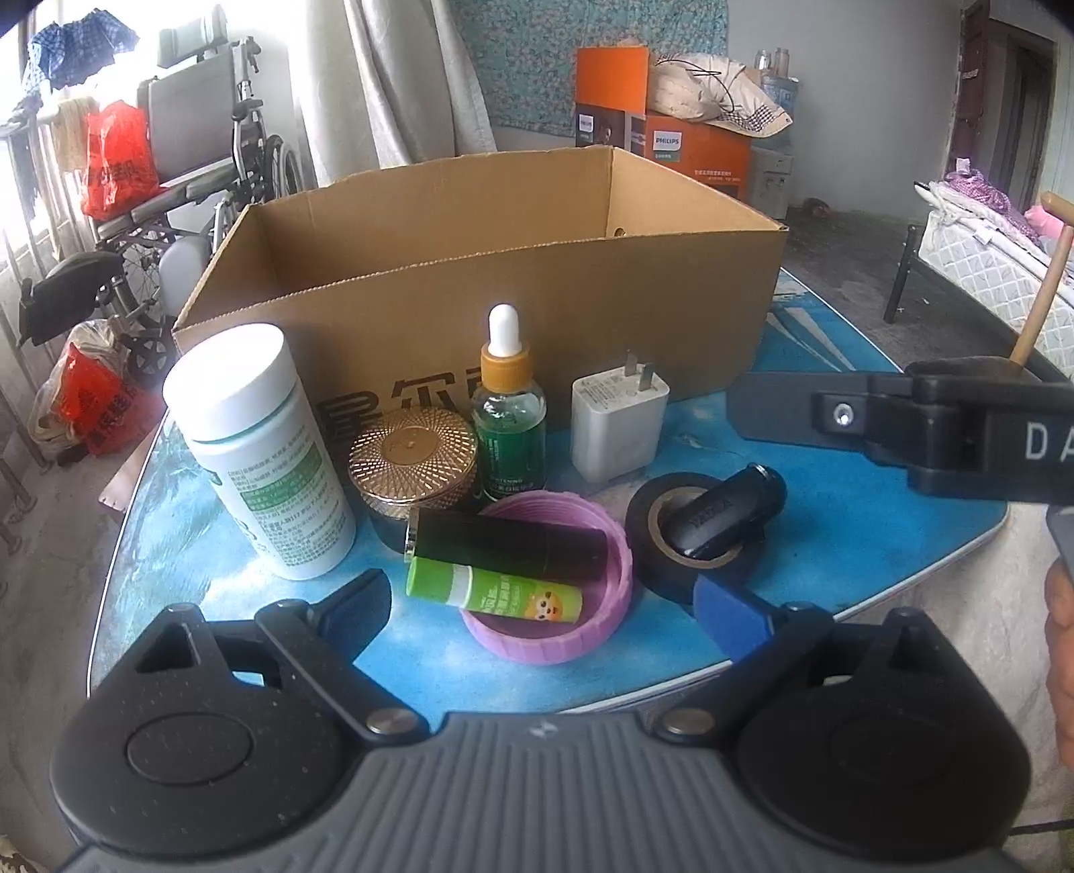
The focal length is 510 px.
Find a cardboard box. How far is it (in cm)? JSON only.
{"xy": [613, 77], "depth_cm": 121.6}
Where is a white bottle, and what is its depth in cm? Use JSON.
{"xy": [236, 401], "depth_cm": 14.9}
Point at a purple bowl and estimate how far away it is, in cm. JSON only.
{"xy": [520, 640], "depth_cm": 17.7}
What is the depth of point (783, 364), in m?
0.356
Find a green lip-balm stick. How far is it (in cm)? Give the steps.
Location: (475, 589)
Endpoints: (490, 613), (498, 573)
Size in pixels = sqrt((498 - 490)**2 + (613 - 573)**2) = 41 px
Actual size ~ 1.6 cm
Depth = focal length * actual size / size in pixels = 510 * 1.6 / 41 = 19.9 cm
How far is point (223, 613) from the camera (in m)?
0.203
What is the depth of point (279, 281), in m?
0.365
